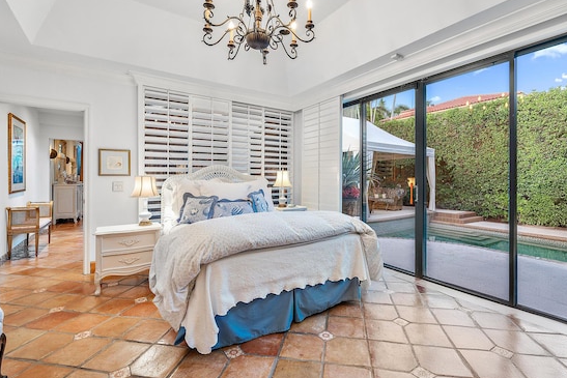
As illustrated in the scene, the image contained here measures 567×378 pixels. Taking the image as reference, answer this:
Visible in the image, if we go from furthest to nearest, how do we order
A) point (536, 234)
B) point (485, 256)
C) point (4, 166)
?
point (4, 166) > point (485, 256) > point (536, 234)

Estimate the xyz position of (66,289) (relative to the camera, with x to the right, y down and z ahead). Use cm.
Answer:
(-228, 106, 313)

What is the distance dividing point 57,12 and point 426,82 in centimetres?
401

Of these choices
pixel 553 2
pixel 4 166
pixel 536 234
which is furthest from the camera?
pixel 4 166

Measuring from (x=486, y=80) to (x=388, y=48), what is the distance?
103 centimetres

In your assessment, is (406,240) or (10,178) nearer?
(406,240)

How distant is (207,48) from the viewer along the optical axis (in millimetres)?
3834

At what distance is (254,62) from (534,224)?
3.91 meters

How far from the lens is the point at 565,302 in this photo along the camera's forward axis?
7.63 ft

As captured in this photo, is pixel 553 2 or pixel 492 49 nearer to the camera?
pixel 553 2

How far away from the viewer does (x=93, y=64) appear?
350cm

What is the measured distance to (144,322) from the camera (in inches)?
95.9

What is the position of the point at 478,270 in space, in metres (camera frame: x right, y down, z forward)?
(2.05, 0.86, 2.89)

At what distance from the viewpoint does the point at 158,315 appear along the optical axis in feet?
8.41

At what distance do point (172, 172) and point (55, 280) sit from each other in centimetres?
179

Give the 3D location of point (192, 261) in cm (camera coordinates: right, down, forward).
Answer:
(-58, 47, 186)

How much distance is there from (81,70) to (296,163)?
3.31m

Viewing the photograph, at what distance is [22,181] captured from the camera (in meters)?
5.02

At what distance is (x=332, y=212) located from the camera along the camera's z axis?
280cm

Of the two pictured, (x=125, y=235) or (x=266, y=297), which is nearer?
(x=266, y=297)

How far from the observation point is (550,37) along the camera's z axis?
2207mm

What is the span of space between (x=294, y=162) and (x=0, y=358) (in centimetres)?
418

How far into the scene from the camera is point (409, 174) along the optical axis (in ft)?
11.2
